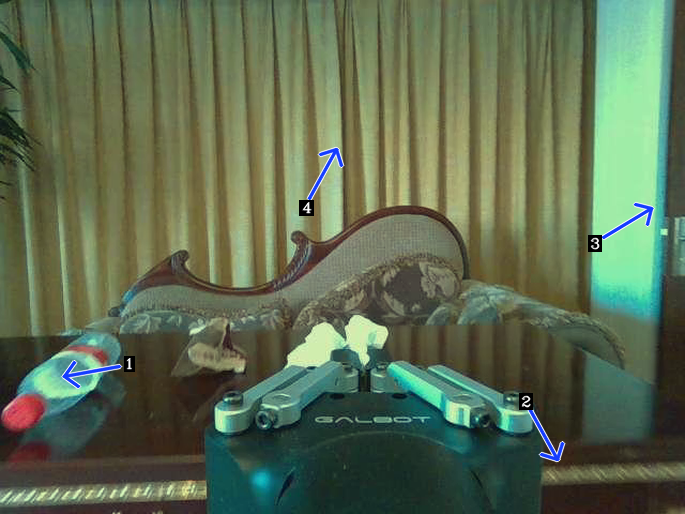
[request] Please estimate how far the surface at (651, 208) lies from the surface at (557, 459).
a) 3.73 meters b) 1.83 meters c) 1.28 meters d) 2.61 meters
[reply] b
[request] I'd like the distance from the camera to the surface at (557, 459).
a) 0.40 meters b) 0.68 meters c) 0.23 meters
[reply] a
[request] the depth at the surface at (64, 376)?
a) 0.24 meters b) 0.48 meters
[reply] b
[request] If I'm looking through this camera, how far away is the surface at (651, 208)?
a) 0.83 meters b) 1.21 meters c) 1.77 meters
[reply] c
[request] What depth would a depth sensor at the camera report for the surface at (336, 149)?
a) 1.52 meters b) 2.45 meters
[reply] b
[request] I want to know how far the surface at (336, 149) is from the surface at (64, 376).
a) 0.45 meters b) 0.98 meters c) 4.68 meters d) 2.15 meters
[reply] d
